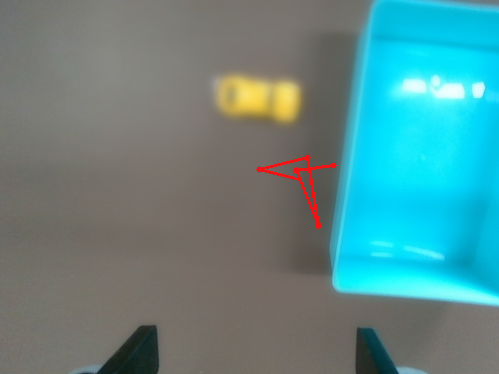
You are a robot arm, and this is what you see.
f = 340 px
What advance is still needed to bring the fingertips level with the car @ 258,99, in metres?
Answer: about 0.281 m
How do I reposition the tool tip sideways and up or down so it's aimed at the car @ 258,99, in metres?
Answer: left: 0.016 m / up: 0.169 m
